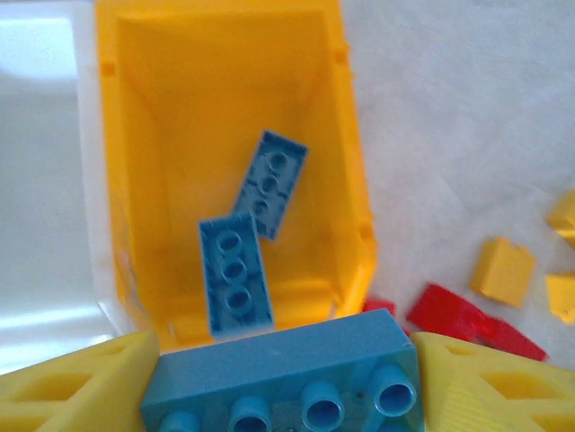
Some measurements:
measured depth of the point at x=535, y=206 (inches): 10.4
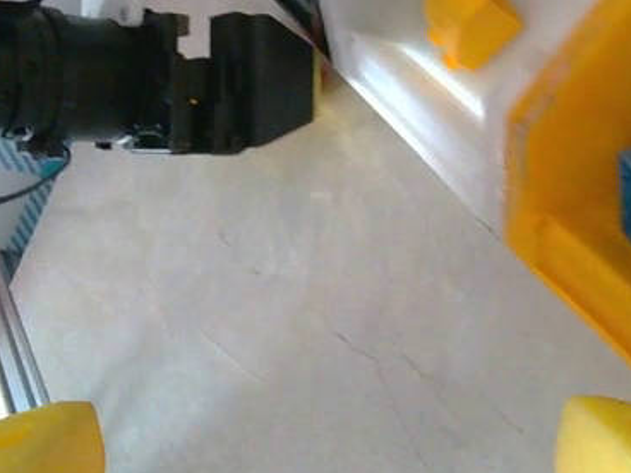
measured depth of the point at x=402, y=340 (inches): 11.8
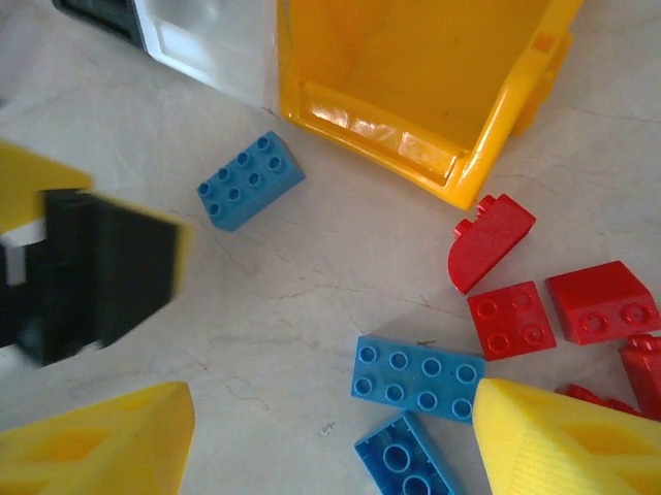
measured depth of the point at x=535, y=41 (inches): 5.8
